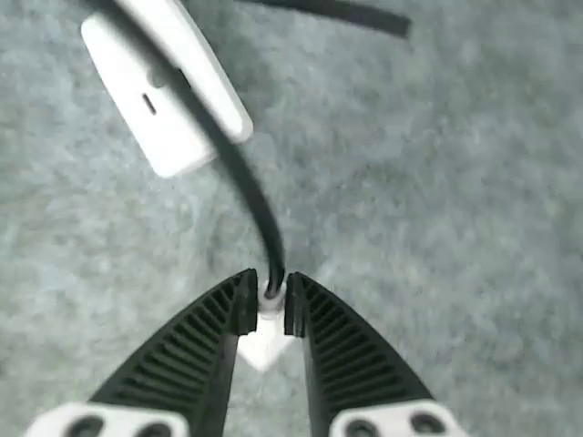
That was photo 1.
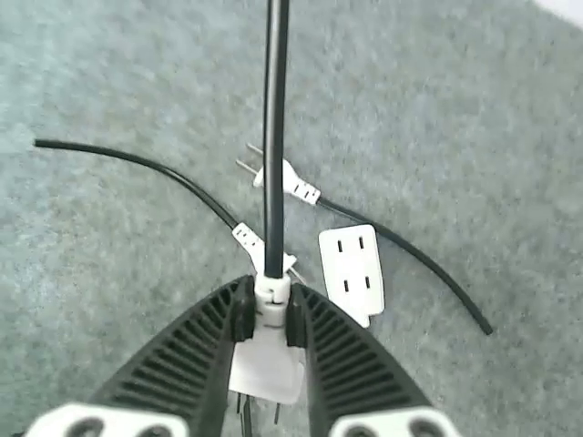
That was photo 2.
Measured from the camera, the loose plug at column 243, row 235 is 238 millimetres away.
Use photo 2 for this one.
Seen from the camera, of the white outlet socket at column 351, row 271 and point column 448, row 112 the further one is point column 448, row 112.
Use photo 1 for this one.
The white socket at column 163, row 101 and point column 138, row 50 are 15 millimetres apart.
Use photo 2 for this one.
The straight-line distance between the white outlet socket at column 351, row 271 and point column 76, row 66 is 213 millimetres.
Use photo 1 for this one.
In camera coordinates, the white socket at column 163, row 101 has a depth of 115 millimetres.
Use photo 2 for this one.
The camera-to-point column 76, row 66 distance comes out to 259 millimetres.
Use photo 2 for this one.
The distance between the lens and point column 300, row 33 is 265 millimetres.
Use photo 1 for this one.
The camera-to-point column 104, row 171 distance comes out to 142 millimetres.
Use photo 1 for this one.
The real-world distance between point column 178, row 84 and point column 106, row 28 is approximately 26 millimetres.
